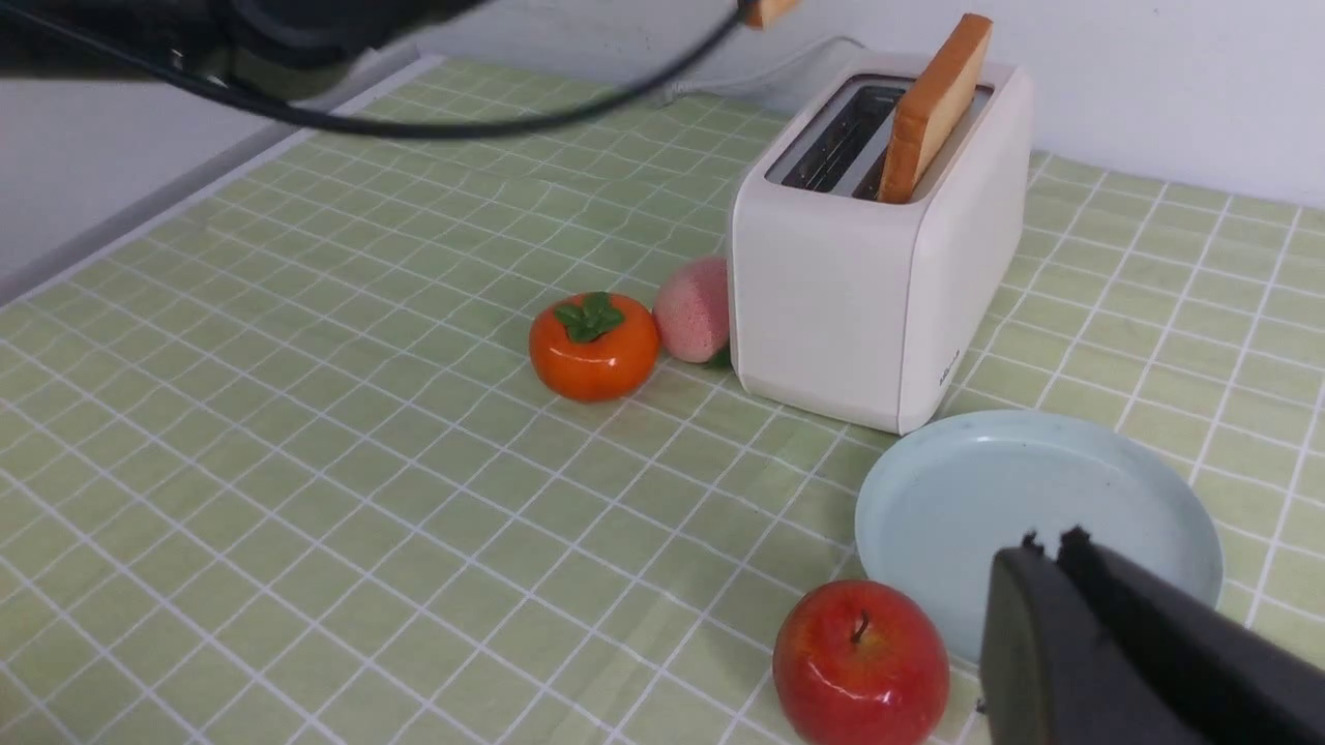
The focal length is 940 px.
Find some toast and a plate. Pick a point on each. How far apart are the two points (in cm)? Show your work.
Toast: at (936, 101), depth ≈ 49.0 cm
Plate: at (996, 474), depth ≈ 56.8 cm
Difference across the image ≈ 20.9 cm
Depth difference = 56.8 - 49.0 = 7.8 cm
Total distance = √(difference across the image² + depth difference²) = √(20.9² + 7.8²) = 22.3 cm
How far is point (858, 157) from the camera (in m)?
0.561
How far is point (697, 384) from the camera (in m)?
0.670
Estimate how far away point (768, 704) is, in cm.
47.9
